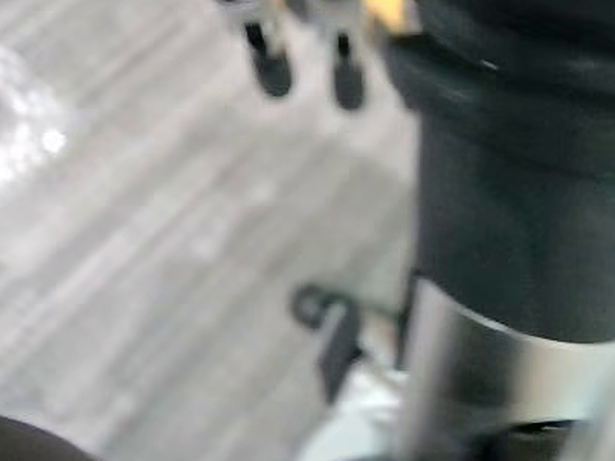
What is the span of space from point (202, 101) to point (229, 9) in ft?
1.649

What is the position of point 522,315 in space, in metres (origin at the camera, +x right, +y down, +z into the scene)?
(0.053, 0.021, 0.109)

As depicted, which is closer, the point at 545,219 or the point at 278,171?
the point at 545,219

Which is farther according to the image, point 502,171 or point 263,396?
point 263,396

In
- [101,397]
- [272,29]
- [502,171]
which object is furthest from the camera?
[101,397]

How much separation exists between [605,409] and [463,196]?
0.615m

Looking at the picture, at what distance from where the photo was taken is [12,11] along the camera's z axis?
591mm

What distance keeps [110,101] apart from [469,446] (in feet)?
1.865

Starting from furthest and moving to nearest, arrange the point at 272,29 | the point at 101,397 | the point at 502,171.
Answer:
the point at 101,397, the point at 272,29, the point at 502,171

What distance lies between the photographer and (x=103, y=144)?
0.574m

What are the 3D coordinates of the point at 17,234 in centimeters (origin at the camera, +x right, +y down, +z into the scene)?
(-31.7, 0.2, 55.7)

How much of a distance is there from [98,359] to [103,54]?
1.177 feet

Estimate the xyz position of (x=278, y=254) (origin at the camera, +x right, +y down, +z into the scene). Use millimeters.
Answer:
(-32, 27, 564)

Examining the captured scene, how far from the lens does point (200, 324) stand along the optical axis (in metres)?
0.551

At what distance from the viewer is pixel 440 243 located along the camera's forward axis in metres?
0.113

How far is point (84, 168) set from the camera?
56.9 centimetres

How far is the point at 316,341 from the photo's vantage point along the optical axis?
55.3 centimetres

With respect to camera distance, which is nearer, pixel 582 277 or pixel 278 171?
pixel 582 277

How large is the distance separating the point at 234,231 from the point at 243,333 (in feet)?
0.389

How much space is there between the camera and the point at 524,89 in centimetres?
7.9

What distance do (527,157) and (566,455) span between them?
9.9 cm

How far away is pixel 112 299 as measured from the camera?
551 millimetres

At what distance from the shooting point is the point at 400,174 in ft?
1.921
